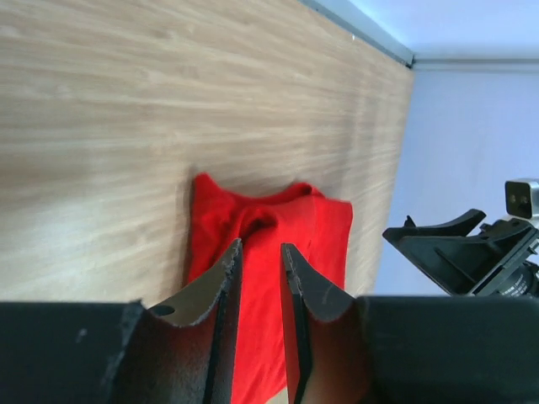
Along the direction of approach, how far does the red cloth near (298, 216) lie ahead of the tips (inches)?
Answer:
Approximately 3.3 in
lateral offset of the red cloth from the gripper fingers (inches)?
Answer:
1.1 in right
